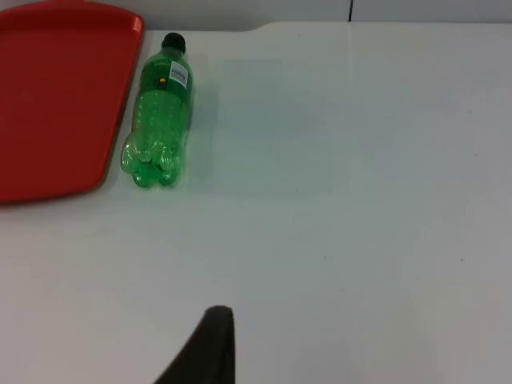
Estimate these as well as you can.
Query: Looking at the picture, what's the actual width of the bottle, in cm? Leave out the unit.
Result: 5.8
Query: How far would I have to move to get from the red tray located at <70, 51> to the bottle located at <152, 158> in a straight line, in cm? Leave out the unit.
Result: 29.7
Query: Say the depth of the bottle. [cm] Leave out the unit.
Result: 48.7
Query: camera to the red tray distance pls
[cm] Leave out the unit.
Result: 68.0
